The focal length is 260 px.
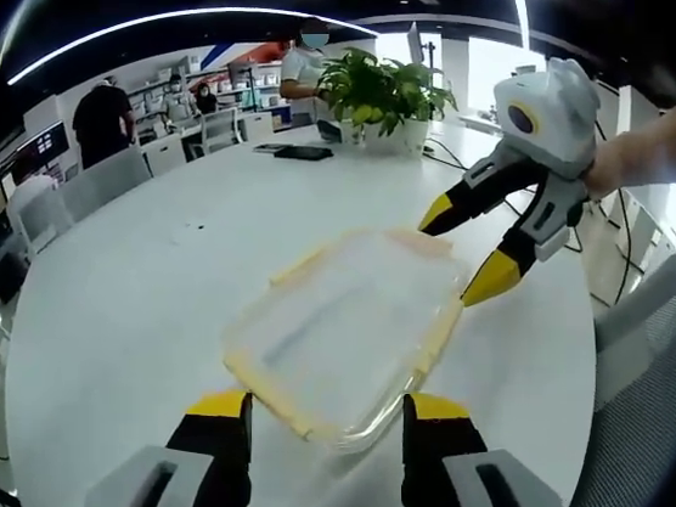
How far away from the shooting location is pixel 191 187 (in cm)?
56.1

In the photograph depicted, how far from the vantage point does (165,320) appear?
0.23 meters

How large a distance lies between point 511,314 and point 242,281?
303mm

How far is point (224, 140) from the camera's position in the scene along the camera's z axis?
2834mm

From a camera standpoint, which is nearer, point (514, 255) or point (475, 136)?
point (514, 255)

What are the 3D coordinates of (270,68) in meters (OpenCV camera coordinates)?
(-1.359, -3.953, 4.272)

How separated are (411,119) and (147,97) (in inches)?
210.47

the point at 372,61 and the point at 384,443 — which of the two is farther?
the point at 372,61

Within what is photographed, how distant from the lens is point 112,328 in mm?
210

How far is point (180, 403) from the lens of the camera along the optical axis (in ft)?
0.51

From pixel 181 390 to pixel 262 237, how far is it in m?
0.23

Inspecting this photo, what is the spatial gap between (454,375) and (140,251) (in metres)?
0.47

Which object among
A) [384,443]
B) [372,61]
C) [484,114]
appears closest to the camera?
[384,443]

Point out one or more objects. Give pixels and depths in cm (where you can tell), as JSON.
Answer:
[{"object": "potted green plant", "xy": [376, 95], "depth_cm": 58.8}, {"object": "round white table", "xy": [139, 280], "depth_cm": 28.1}, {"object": "clear plastic food container", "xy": [339, 328]}, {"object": "mesh chair", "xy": [643, 389]}]

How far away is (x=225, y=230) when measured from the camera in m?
0.37

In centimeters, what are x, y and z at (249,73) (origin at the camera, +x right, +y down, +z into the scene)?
(-155.9, -336.4, 368.3)

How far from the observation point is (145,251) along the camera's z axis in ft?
1.11

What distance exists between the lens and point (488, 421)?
14.2cm
